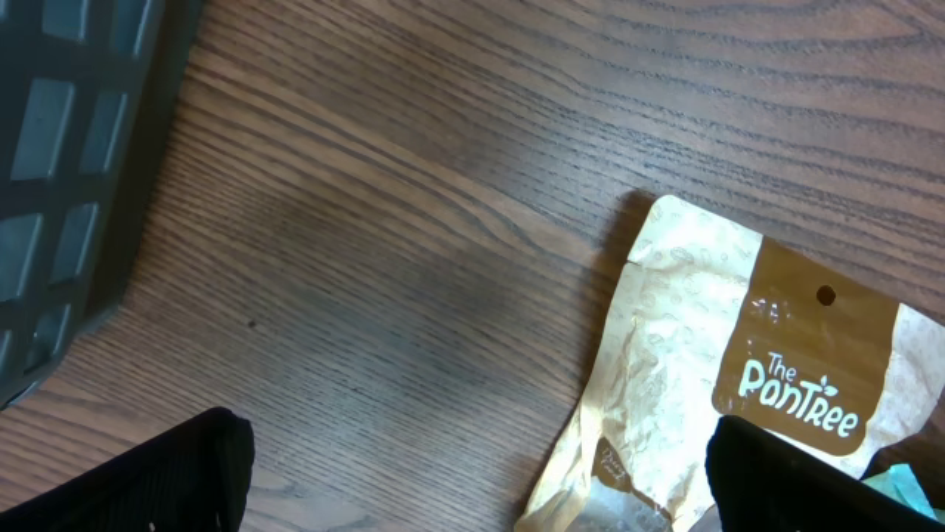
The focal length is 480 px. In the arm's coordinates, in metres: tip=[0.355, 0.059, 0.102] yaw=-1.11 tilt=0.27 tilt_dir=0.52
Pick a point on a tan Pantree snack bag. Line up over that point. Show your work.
Tan Pantree snack bag: at (749, 334)
Where the gripper would land: (476, 297)
Error right in the image ≈ 0.099 m
Error up in the image ≈ -0.003 m
Image right, in the arm's axes = (cos(yaw), sin(yaw)) = (cos(-1.11), sin(-1.11)) = (0.445, -0.896)
Image up, in the arm's axes = (-sin(yaw), cos(yaw)) = (0.896, 0.445)
Move = error right * image right + error up * image up = 0.099 * (0.445, -0.896) + (-0.003) * (0.896, 0.445) = (0.041, -0.090) m
Target = tip + move = (0.355, 0.059) + (0.041, -0.090) = (0.396, -0.031) m
Distance to move = sqrt(0.041^2 + (-0.090)^2) = 0.099 m
Lined up before moving (within 0.02 m)? 0.099 >= 0.02, so no
